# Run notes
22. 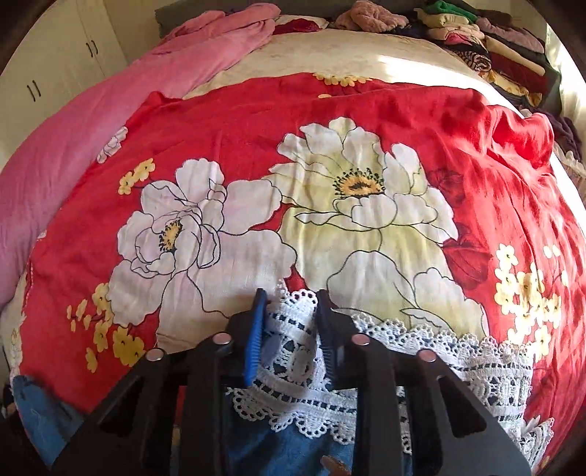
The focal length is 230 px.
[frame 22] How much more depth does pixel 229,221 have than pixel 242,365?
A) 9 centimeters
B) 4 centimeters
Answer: A
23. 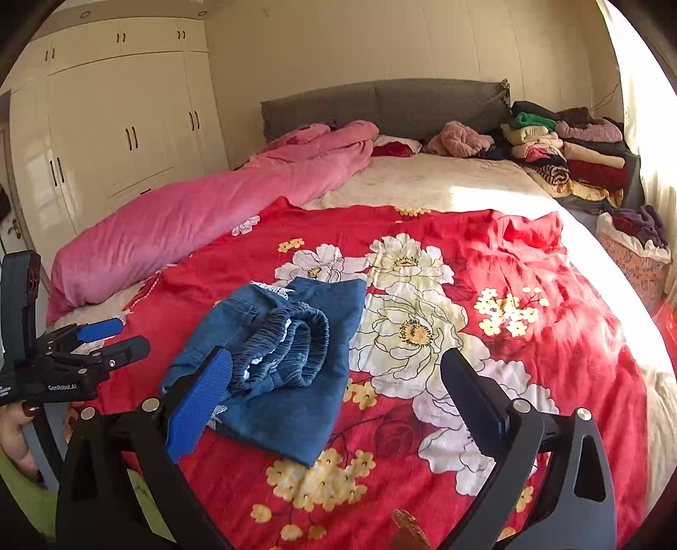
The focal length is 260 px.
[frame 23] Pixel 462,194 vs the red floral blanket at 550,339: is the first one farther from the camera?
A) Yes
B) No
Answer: A
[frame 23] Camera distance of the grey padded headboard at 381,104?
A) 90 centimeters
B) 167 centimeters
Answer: B
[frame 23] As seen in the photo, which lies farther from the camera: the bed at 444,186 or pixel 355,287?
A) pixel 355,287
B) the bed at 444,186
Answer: B
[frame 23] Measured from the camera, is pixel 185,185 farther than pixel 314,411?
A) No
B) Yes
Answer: B
